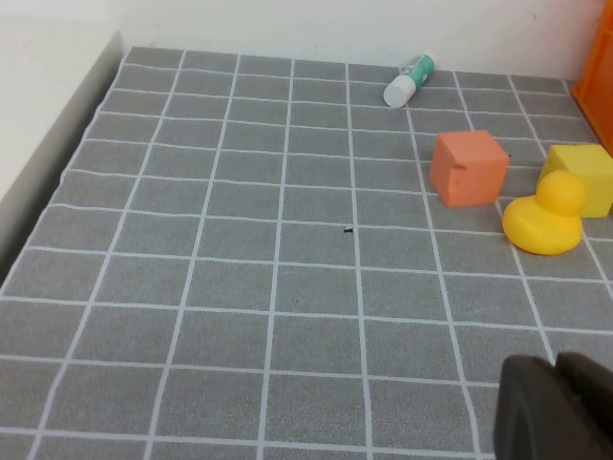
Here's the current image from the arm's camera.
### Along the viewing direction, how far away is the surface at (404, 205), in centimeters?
Approximately 46.7 cm.

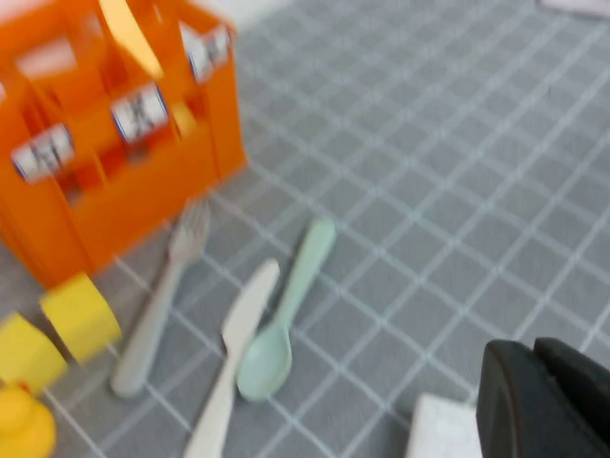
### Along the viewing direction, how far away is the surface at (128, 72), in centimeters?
Approximately 47.3 cm.

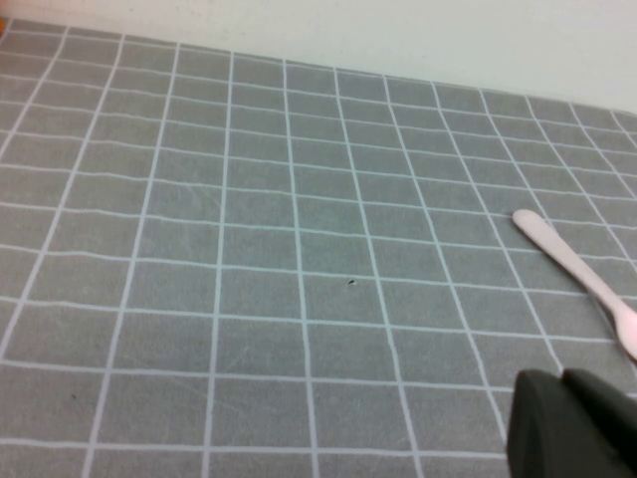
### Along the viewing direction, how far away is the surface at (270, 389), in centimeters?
Approximately 30.0 cm.

